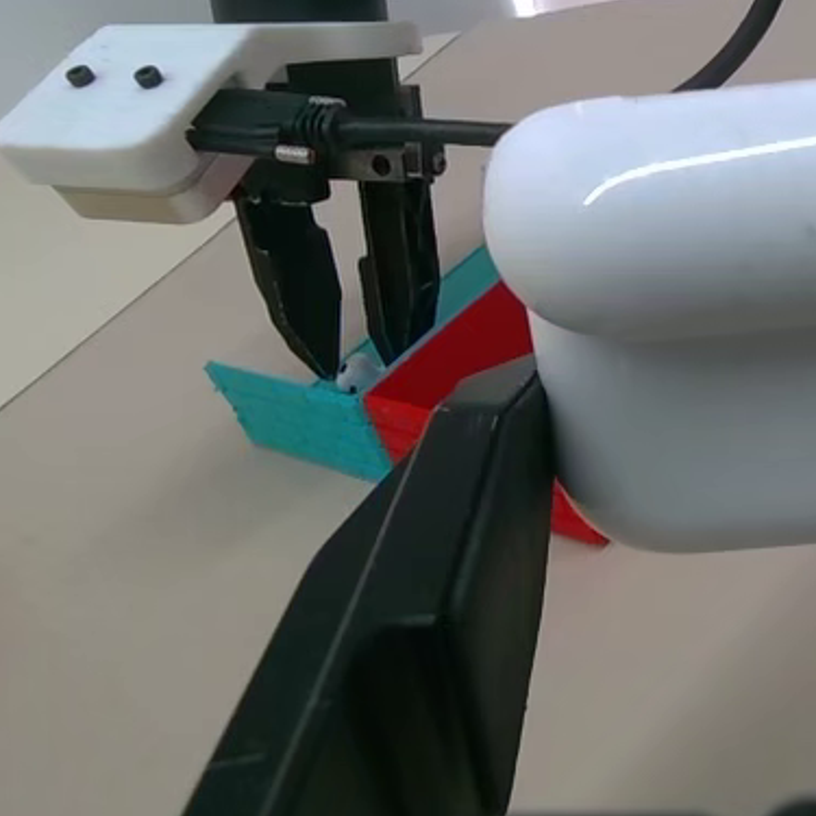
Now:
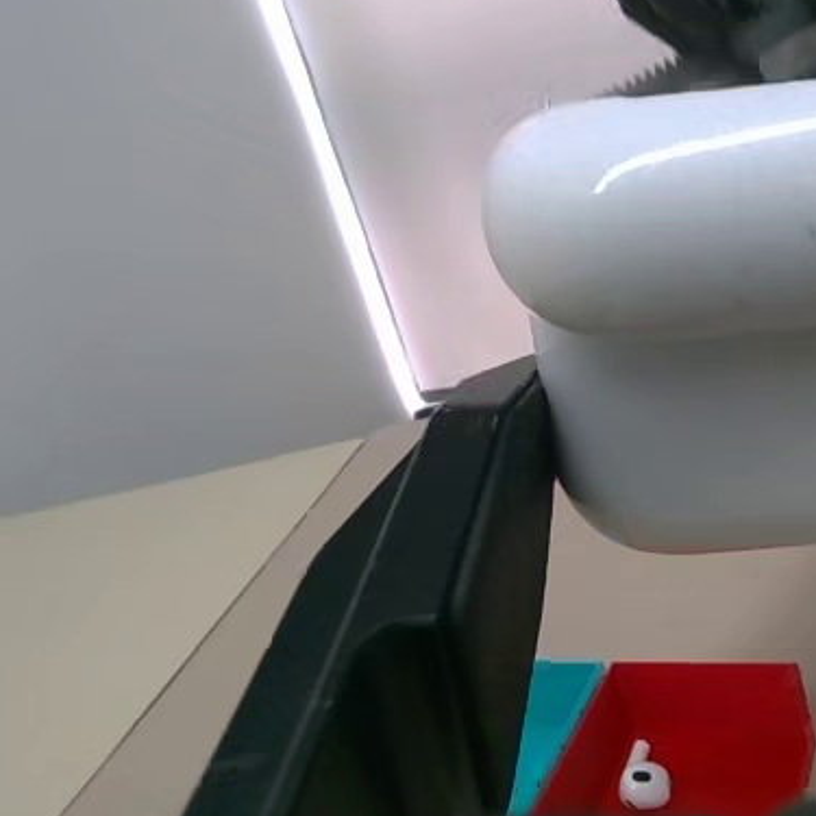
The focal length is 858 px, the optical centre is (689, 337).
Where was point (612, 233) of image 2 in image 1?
moved
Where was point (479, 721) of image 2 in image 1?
on the gripper
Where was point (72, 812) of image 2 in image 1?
[191, 265]
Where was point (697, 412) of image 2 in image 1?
moved
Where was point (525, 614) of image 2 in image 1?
on the gripper
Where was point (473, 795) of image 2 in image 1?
on the gripper
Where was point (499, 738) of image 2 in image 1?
on the gripper
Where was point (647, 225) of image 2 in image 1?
moved
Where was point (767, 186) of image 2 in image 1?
moved
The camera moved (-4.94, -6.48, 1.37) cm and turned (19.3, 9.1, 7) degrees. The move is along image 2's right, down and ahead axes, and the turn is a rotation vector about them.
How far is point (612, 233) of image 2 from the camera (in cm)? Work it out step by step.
Same point in image 1: it moved, so can't triangulate
Depth ~ 7.0 cm
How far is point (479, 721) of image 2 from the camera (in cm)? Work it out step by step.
Same point in image 1: it moves with the camera, so can't triangulate
Depth ~ 6.5 cm
